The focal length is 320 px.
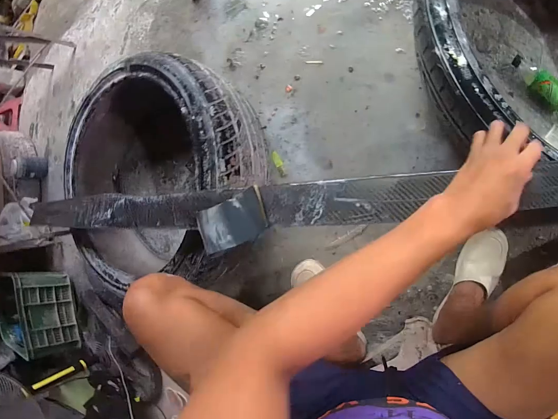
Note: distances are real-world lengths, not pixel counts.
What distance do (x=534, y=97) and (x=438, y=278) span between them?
0.47 m

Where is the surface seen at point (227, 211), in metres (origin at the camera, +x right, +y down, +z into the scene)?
(-0.080, 0.004, 0.491)

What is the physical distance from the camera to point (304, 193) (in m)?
0.45

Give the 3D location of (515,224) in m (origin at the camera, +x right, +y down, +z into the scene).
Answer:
(0.503, 0.041, 0.553)

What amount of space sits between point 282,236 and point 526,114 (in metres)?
0.64

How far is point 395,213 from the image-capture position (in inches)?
15.50

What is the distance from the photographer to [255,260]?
0.81m

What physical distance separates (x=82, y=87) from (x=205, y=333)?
1151 millimetres

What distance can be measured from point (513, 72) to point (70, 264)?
172.5 cm

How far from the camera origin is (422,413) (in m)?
0.33

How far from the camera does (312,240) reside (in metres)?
0.74

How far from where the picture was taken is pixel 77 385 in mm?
1054

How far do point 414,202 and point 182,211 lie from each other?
0.37 meters

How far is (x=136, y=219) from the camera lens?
23.07 inches

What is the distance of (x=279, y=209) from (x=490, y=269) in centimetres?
45.3

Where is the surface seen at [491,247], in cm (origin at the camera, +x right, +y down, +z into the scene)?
(42.6, 8.6, 54.5)

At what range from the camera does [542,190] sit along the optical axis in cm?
31.1

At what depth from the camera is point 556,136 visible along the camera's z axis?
1.644ft
